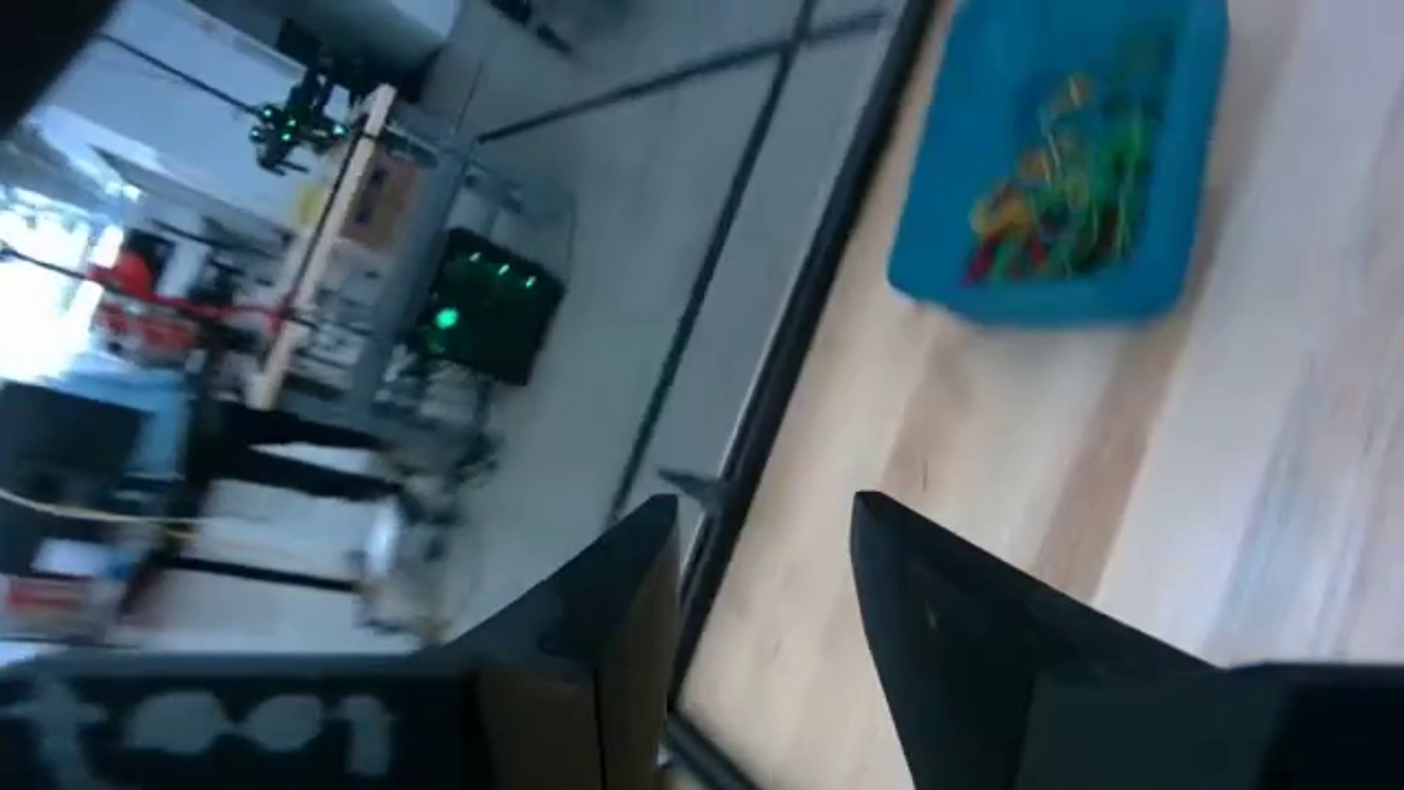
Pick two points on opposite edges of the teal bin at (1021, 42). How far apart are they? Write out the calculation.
Actual size ~ 12.5 cm
Opposite edges: (925, 131), (1202, 178)
Size in pixels = sqrt((1202 - 925)**2 + (178 - 131)**2) = 281 px
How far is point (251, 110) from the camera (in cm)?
346.5
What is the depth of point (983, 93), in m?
0.381
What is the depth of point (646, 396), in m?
2.190
